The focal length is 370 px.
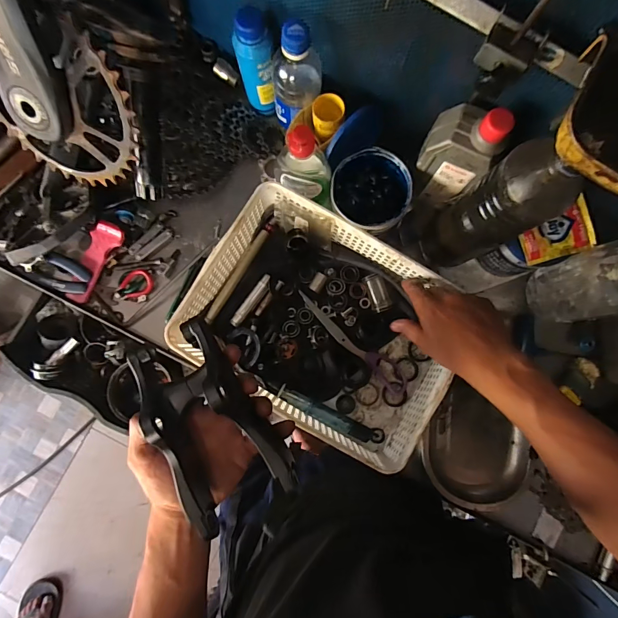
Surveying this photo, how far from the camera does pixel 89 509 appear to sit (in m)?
1.276

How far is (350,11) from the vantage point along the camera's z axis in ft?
1.357

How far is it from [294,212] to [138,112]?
0.220m

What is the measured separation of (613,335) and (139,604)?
2.134 ft

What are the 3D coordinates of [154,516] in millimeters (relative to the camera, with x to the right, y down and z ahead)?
(-147, 199, 352)

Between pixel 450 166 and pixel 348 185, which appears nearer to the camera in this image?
pixel 450 166

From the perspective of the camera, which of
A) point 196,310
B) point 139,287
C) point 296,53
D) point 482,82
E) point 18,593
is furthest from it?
point 18,593

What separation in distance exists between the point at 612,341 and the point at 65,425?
1539 mm

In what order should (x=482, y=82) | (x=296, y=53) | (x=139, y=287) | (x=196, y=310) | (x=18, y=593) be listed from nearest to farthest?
(x=482, y=82) → (x=296, y=53) → (x=196, y=310) → (x=139, y=287) → (x=18, y=593)

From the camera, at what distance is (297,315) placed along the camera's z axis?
20.78 inches

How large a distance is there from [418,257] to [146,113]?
39.6 cm

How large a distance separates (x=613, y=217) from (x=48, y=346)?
0.829m

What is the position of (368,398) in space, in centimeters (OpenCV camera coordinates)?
(8.4, 12.7, 52.1)

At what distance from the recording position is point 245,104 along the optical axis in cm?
56.6

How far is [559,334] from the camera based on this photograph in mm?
562

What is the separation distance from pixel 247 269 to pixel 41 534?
1358 mm

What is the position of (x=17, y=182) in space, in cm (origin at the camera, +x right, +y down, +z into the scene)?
(-39.7, -17.1, 52.8)

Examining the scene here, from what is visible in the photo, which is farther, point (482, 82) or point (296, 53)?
point (296, 53)

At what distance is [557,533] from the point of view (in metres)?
0.501

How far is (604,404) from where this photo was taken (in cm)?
54.3

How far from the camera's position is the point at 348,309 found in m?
0.533

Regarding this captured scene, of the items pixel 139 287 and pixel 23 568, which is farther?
pixel 23 568

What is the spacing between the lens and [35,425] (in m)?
1.307
